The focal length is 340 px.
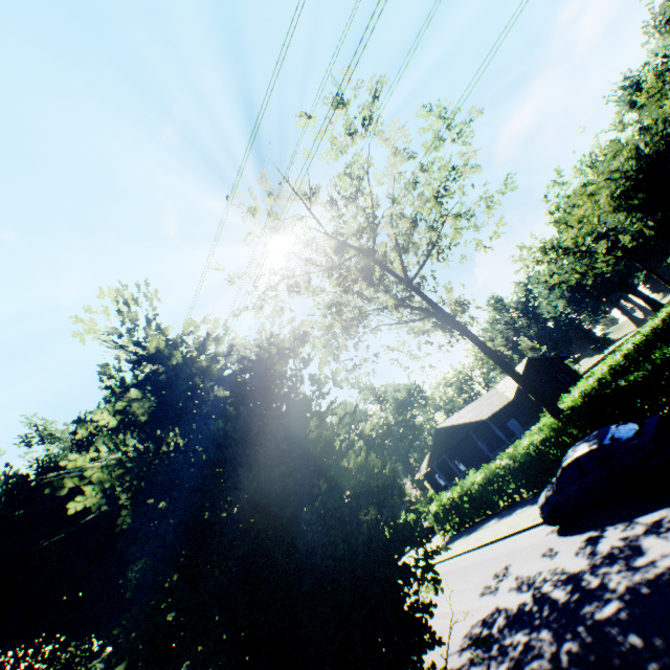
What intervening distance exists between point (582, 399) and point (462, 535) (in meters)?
11.7

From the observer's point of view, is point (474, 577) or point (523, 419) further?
point (523, 419)

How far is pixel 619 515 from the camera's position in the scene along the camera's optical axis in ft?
30.0

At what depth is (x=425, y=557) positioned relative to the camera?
130 inches

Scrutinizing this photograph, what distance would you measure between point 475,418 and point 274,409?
2893 centimetres

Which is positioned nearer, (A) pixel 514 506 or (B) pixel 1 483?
(A) pixel 514 506

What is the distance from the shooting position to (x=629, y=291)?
75.9 meters

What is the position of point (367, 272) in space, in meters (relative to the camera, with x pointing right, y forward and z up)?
(2.04, 20.75, 3.86)

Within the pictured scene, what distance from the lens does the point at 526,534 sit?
13.0m

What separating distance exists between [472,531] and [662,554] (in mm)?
14387

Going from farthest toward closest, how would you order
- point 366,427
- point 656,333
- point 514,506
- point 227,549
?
point 656,333 > point 514,506 > point 366,427 > point 227,549

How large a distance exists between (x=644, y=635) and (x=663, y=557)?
2010 mm

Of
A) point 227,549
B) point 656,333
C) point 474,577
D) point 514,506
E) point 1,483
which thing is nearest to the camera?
point 227,549

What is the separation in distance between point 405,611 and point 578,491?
10.3m

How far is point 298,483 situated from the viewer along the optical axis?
3.49 metres

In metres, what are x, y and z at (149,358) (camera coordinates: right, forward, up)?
(-2.35, 4.24, -0.30)

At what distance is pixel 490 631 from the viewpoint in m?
8.48

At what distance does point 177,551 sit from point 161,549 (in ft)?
0.54

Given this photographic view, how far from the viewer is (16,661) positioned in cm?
1770

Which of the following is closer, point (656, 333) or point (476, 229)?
point (476, 229)

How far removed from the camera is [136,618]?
7.02 ft

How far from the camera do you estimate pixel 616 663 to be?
5141 mm

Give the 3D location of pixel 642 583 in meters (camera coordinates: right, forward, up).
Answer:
(5.73, 6.24, -4.63)
